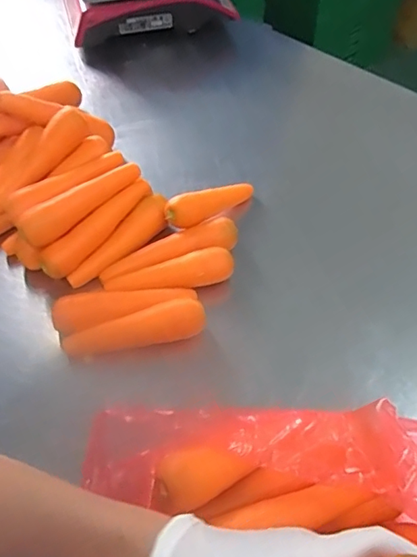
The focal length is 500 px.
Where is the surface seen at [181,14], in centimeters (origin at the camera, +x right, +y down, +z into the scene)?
(-5.2, -49.4, 94.5)

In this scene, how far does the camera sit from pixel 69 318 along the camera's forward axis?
565mm

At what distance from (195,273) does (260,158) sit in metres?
0.267

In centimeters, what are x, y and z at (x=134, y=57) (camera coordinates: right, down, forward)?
(-14.3, -42.2, 96.0)

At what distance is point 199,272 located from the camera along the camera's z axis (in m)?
0.606

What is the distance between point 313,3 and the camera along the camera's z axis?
200.4cm

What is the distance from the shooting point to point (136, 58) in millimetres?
960

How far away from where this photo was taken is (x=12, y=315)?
608 millimetres

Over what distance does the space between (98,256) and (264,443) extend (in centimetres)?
32.2

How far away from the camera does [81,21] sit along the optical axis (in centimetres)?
90.3

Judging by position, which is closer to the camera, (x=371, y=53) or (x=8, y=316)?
(x=8, y=316)

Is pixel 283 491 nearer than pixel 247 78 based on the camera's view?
Yes

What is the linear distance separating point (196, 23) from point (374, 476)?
873 mm

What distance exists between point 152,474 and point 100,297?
0.232 m

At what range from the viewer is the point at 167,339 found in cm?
57.6

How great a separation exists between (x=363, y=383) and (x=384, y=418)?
0.436ft

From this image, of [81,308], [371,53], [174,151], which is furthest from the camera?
[371,53]

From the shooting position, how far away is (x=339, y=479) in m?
0.403

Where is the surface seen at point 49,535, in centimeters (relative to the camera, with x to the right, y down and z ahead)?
(-9.9, 15.9, 29.9)

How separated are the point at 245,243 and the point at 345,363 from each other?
8.65 inches

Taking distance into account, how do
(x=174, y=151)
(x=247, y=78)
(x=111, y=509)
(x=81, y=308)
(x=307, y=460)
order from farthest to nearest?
(x=247, y=78) → (x=174, y=151) → (x=81, y=308) → (x=307, y=460) → (x=111, y=509)

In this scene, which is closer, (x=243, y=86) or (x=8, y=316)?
(x=8, y=316)

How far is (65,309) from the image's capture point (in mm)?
566
